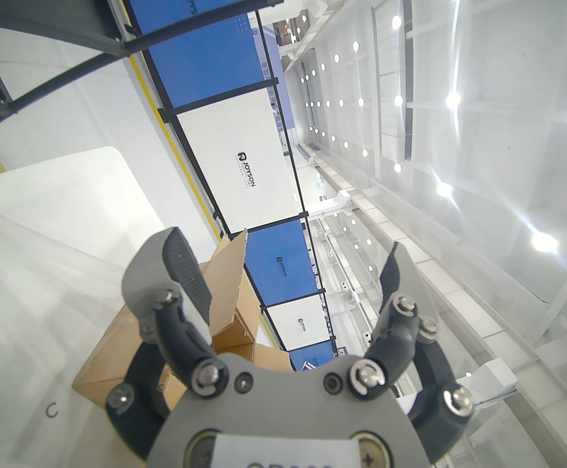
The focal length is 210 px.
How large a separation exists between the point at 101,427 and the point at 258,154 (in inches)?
92.09

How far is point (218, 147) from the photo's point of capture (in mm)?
2233

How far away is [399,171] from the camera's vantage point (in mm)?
9350

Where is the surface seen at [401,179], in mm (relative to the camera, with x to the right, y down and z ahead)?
(5022, -2435, 9402)

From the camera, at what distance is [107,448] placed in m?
0.284

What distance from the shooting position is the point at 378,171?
10.358 metres

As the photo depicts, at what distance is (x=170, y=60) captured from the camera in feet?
5.878

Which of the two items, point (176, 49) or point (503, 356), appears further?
point (503, 356)

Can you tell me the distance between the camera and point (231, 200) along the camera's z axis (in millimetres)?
2565

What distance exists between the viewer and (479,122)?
6.016m

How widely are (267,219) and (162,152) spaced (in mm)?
1353

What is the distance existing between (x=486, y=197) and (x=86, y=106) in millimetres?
9210

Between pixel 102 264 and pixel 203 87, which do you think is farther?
pixel 203 87

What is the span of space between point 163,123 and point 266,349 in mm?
2299

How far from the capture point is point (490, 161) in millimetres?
6084

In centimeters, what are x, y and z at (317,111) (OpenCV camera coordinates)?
(165.3, -728.3, 1237.5)

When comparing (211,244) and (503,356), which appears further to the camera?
(503,356)

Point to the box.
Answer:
[231,306]
